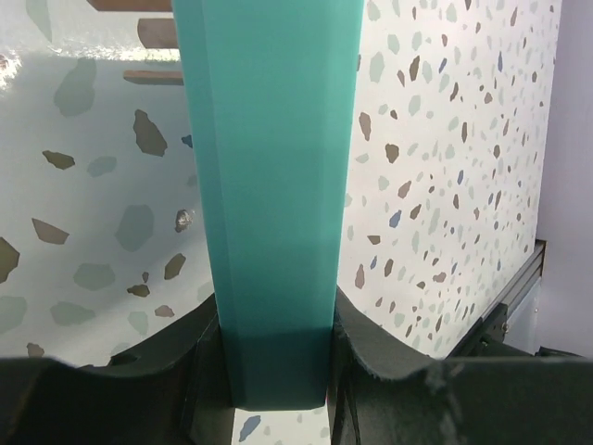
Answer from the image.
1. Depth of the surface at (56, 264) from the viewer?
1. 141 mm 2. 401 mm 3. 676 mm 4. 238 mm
1.
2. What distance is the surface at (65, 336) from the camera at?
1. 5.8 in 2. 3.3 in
1.
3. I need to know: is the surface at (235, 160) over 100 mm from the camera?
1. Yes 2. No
2.
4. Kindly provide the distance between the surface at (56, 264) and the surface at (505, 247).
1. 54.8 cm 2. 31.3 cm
1.
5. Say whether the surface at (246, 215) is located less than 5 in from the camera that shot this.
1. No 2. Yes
2.
